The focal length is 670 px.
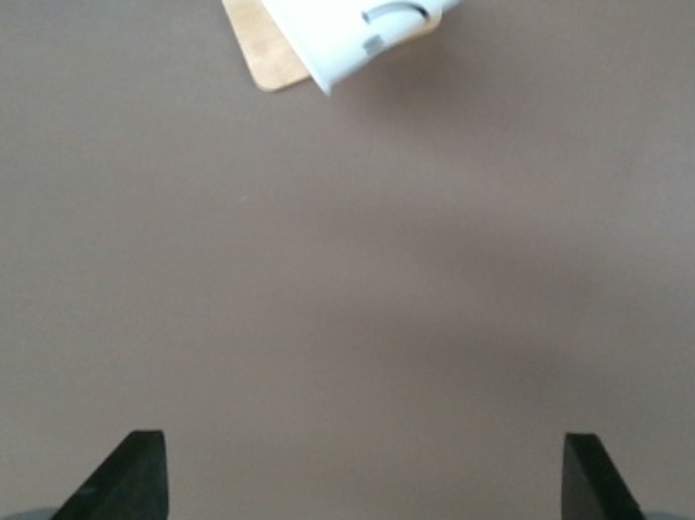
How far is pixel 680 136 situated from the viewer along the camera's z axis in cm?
54.9

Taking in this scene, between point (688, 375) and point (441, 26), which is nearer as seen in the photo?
point (441, 26)

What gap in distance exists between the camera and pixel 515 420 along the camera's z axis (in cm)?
59.9

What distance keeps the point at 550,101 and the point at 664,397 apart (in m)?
0.288

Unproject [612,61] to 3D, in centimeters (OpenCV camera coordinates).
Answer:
(22.3, -16.7, 53.7)

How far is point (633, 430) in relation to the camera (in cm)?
60.0

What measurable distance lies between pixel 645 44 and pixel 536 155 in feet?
0.430

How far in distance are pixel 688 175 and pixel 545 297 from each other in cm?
16.4

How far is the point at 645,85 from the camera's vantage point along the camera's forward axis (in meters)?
0.541

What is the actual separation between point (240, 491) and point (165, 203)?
0.261 m

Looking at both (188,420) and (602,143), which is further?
(188,420)

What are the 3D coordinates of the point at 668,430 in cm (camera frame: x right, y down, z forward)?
(29.3, 15.7, 60.0)

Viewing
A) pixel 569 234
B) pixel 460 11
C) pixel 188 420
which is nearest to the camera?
pixel 460 11

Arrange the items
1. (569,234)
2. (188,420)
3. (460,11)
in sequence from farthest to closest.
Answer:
1. (188,420)
2. (569,234)
3. (460,11)

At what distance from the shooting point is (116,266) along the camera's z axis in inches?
22.78

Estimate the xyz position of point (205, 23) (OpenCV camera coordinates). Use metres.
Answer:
(-0.114, -0.190, 0.539)

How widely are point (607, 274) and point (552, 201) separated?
83 millimetres

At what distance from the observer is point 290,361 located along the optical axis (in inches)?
23.32

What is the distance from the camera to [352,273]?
576 mm

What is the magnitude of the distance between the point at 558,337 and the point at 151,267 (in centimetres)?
35.5

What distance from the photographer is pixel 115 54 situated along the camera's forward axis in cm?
54.5

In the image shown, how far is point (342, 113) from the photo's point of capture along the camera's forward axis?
551 millimetres

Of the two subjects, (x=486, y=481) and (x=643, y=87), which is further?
(x=486, y=481)
